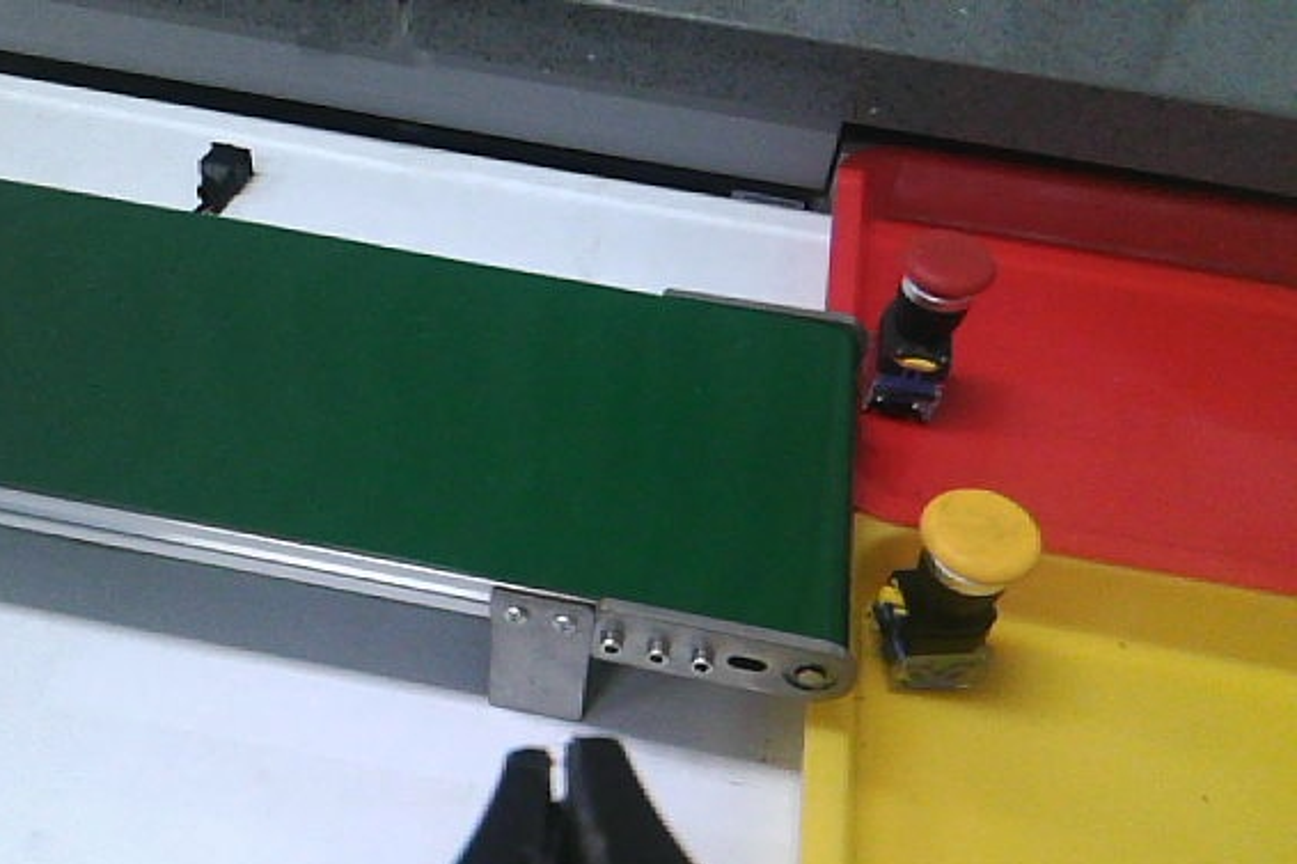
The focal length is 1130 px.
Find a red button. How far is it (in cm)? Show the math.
Position in the image: (947, 264)
Edge pixels: (906, 265), (995, 265)
Apparent span = 995 - 906 = 89 px
Actual span ≈ 3.5 cm
Distance from the camera = focal length · actual span / apparent span = 1130 · 3.5 / 89 = 44.4 cm
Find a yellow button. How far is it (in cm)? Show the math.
Position in the image: (984, 539)
Edge pixels: (951, 490), (1012, 582)
Apparent span = √((1012 - 951)² + (582 - 490)²) = 110 px
Actual span ≈ 3.6 cm
Distance from the camera = focal length · actual span / apparent span = 1130 · 3.6 / 110 = 37.0 cm
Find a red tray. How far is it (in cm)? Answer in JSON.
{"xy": [1121, 395], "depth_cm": 51.5}
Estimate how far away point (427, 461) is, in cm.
37.9
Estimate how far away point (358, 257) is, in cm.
44.4
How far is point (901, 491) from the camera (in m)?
0.47
